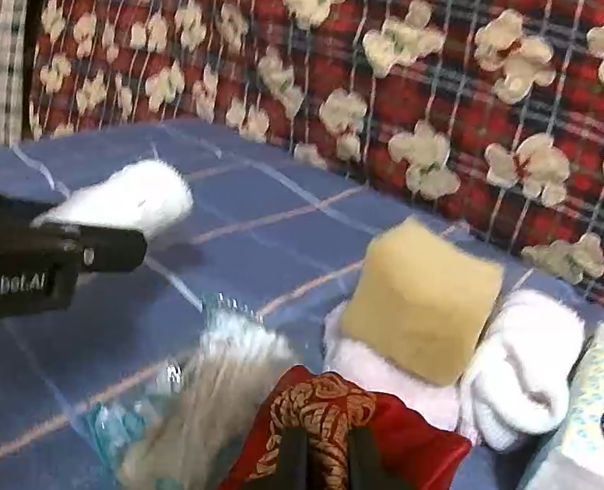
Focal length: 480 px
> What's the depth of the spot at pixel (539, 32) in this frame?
12.7 in from the camera.
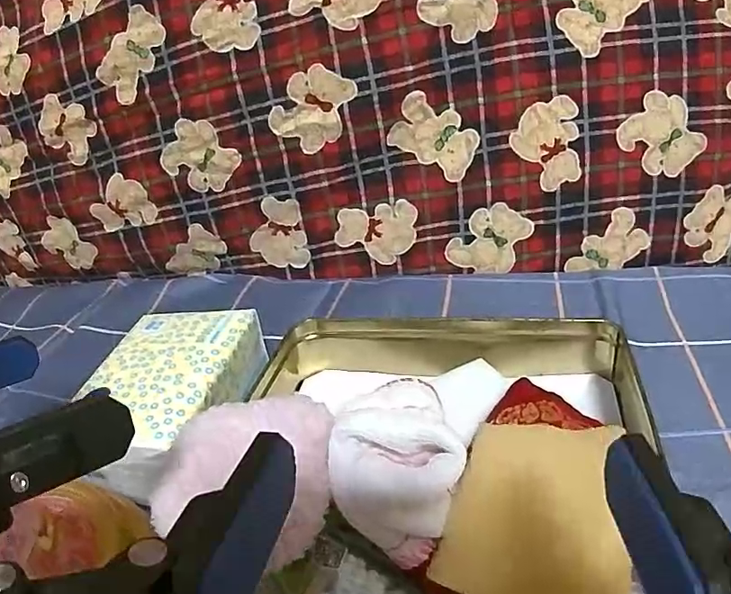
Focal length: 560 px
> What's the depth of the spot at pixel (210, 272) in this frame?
21.1 in from the camera.
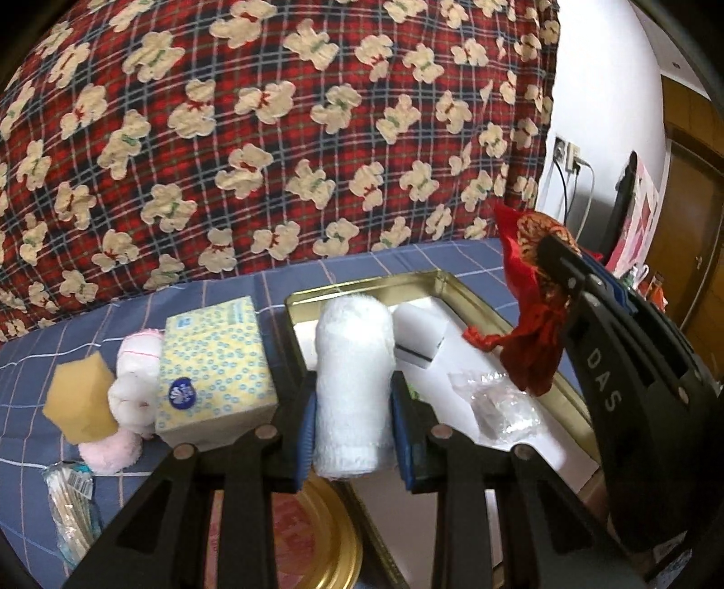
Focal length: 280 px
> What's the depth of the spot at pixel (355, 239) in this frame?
17.7 in from the camera.
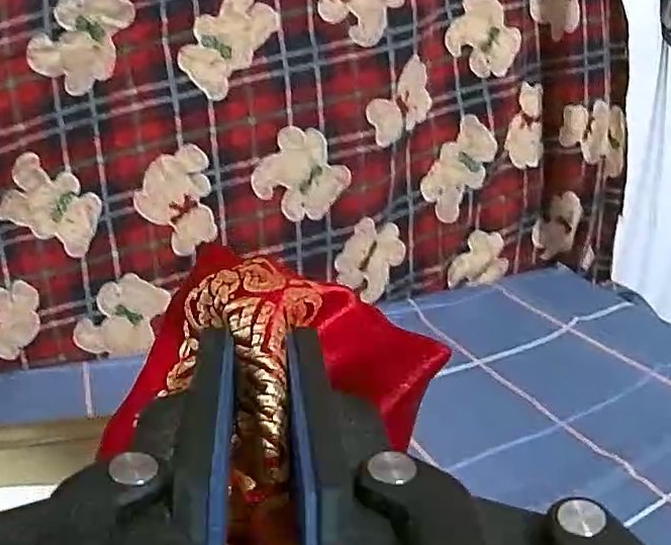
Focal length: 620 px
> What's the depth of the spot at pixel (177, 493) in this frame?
3.0 in from the camera.
